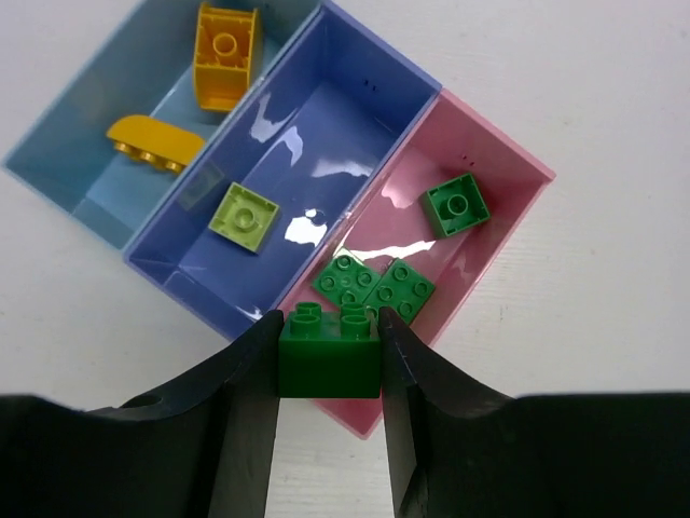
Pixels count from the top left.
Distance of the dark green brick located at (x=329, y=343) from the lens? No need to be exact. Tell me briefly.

About 5 inches.

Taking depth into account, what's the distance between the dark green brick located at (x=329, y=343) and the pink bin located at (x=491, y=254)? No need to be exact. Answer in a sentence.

It's about 5 inches.

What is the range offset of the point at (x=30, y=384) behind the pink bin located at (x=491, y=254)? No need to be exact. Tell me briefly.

by 2 inches

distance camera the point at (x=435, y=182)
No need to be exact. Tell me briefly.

Depth: 11 inches.

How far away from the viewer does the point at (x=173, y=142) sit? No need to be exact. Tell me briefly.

10 inches, roughly.

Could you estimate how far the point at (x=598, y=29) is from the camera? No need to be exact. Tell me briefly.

Around 12 inches.

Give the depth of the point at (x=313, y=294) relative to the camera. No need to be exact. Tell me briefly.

Roughly 11 inches.

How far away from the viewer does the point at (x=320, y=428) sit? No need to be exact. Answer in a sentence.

The camera is 11 inches from the point at (x=320, y=428).

